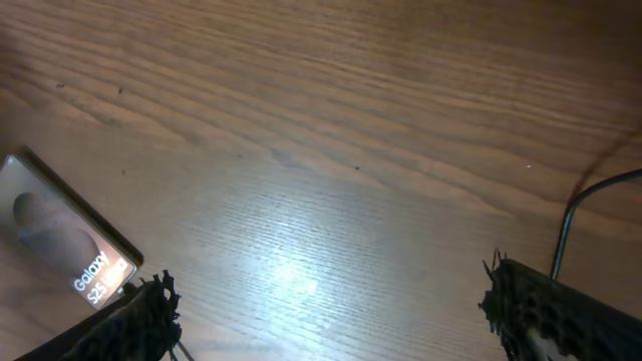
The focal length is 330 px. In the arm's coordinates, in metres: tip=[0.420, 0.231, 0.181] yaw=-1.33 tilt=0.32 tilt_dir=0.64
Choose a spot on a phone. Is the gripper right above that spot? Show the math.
Phone: at (52, 222)
Spot straight below the gripper: (348, 190)
Gap right in the image ~ -0.298 m
Gap up in the image ~ -0.040 m
Image right, in the arm's axes = (cos(yaw), sin(yaw)) = (cos(-1.33), sin(-1.33)) = (0.238, -0.971)
Image up, in the arm's axes = (-sin(yaw), cos(yaw)) = (0.971, 0.238)
Move = gap right * image right + gap up * image up = -0.298 * (0.238, -0.971) + (-0.040) * (0.971, 0.238) = (-0.110, 0.280) m
Goal = tip + move = (0.420, 0.231) + (-0.110, 0.280) = (0.310, 0.511) m
Distance to move = sqrt((-0.110)**2 + 0.280**2) = 0.301 m
Lined up (within 0.02 m)? 0.301 >= 0.02, so no
